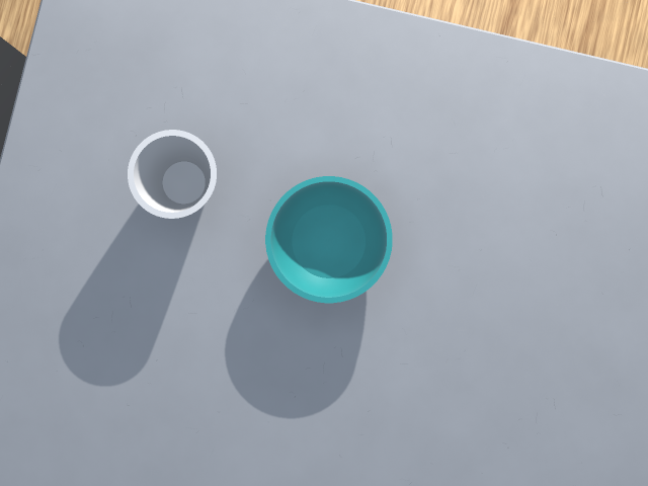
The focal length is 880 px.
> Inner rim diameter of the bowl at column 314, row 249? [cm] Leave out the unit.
8.4
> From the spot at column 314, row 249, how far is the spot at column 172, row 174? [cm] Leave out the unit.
12.3
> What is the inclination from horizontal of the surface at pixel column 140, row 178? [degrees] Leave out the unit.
80
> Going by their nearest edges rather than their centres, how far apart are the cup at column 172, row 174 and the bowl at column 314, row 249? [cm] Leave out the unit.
4.4
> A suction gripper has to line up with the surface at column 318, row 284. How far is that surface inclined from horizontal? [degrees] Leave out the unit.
51
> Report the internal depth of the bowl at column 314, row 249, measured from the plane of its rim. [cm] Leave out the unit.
2.9
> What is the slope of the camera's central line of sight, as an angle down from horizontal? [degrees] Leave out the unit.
87
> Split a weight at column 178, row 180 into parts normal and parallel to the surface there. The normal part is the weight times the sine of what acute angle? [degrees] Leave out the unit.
90
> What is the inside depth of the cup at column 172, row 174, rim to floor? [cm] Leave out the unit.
5.2
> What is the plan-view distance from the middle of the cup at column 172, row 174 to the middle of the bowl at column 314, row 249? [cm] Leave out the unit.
11.9
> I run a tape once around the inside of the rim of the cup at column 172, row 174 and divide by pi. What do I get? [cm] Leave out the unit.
5.4
